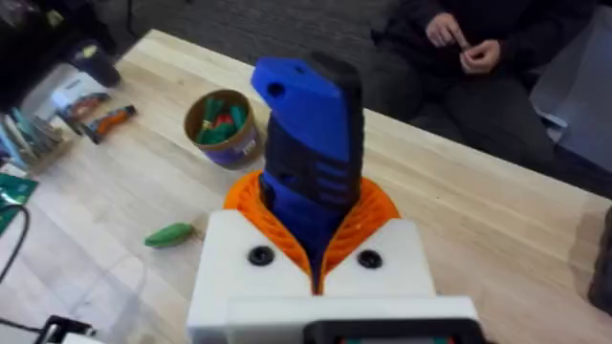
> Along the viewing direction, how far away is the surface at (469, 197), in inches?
23.9 in
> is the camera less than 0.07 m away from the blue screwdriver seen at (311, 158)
no
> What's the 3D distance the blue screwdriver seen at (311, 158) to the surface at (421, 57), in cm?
115.9 cm
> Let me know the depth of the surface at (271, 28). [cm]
246.7 cm
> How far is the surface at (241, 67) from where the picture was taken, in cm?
89.1 cm
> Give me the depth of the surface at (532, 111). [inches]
39.9 in
